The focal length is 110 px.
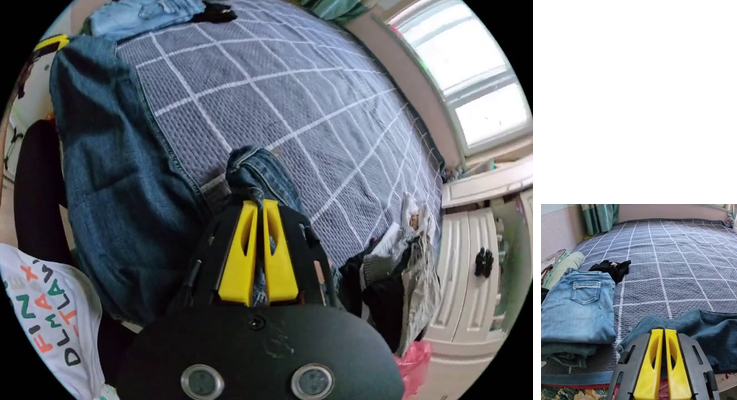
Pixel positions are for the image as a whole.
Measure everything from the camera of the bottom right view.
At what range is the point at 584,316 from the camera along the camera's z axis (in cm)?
42.4

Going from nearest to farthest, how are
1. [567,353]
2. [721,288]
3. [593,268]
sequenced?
1. [567,353]
2. [721,288]
3. [593,268]

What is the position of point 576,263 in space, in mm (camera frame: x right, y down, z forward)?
(-502, -321, 843)

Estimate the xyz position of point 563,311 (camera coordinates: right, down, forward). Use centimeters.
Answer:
(-30.2, 2.0, 41.2)

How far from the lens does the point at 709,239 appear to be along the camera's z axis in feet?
3.953

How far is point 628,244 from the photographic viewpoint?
1.140m

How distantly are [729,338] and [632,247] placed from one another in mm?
1071

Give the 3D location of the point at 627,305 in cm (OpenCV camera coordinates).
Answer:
(-5.5, 1.8, 53.9)

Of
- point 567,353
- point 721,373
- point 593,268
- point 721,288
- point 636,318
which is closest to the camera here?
point 721,373

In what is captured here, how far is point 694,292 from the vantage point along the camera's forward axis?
0.557m

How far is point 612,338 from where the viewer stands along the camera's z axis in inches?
14.68

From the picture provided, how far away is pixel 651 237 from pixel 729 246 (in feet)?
3.128

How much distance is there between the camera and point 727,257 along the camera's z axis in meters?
0.870

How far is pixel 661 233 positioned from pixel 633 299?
3.917ft

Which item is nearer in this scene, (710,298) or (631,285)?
(710,298)

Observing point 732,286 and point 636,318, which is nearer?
point 636,318

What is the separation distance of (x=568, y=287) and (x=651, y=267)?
50.2 centimetres

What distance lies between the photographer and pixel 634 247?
3.453 feet

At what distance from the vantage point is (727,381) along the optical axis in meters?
0.253

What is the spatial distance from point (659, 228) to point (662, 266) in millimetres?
1213

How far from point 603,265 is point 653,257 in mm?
363

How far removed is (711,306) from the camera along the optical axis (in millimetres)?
479
